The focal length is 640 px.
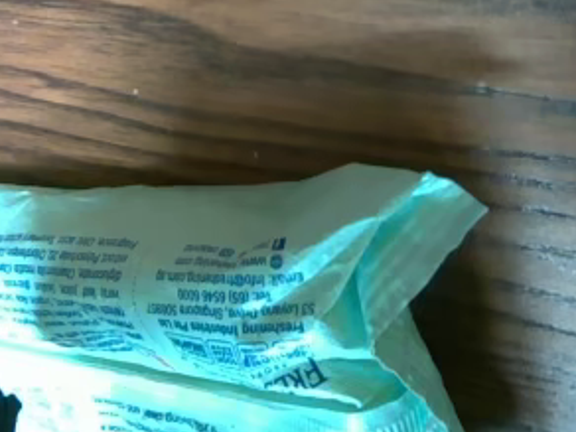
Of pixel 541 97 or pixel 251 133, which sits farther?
pixel 251 133

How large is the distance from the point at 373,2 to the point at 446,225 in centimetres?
3.2

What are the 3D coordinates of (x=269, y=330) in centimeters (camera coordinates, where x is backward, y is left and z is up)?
(-7.9, 0.2, -1.4)

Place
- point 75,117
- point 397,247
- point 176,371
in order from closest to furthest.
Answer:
1. point 397,247
2. point 176,371
3. point 75,117

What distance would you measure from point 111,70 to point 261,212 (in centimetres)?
4.3

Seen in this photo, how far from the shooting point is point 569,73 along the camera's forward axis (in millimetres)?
76

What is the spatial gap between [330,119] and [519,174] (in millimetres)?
29

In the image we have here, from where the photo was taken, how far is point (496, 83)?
0.266 ft

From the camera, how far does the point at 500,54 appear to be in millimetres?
79

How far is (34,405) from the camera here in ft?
0.424

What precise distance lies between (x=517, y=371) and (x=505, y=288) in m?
0.016

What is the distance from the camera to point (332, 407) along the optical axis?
82 millimetres

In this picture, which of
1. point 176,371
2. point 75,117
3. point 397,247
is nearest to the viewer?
point 397,247

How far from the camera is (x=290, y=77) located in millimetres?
95

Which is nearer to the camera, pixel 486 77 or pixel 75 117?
pixel 486 77

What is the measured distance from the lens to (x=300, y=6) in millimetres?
89

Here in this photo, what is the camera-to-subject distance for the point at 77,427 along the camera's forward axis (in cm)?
12.3

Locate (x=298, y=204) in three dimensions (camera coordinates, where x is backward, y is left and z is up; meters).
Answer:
(-0.084, -0.002, 0.002)

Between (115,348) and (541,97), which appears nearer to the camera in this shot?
(541,97)

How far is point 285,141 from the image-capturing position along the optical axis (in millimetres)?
101

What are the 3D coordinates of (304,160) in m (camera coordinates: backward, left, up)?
(-0.101, -0.003, 0.009)

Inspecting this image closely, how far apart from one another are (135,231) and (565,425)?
0.245 feet

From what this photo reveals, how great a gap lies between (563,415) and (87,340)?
0.076 metres
